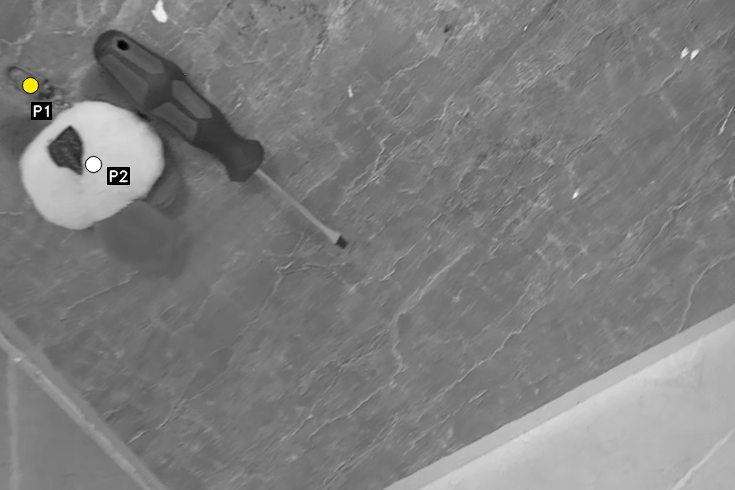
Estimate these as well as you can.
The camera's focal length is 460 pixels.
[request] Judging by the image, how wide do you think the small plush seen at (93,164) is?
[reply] 7.5cm
